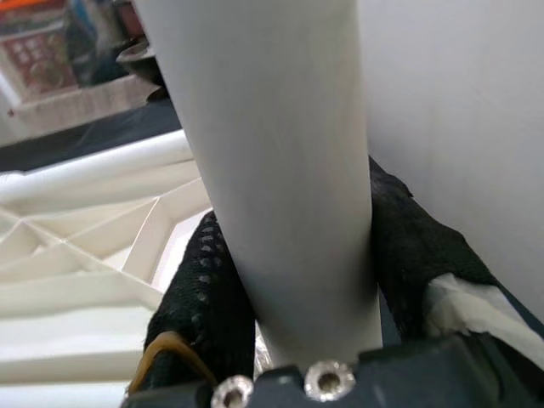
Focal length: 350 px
Q: The tube at (273, 169) and the point at (46, 22): which one is nearer to the camera? Answer in a sentence.
A: Looking at the tube at (273, 169) and the point at (46, 22), the camera sits closer to the tube at (273, 169).
Q: Tell me the distance between the camera and the point at (428, 269). (Unit: mm) Answer in a sentence.
A: The camera's distance to the point at (428, 269) comes out to 59 mm.
Q: Which lies at a shorter distance from the camera: the point at (358, 391) or the point at (503, 17)? Answer in a sentence.
A: In this photo, of the point at (358, 391) and the point at (503, 17), the one closer to the camera is the point at (358, 391).
Q: What's the camera depth reading for the point at (218, 188)? (Unit: mm) Answer in a sentence.
A: In camera coordinates, the point at (218, 188) has a depth of 61 mm.
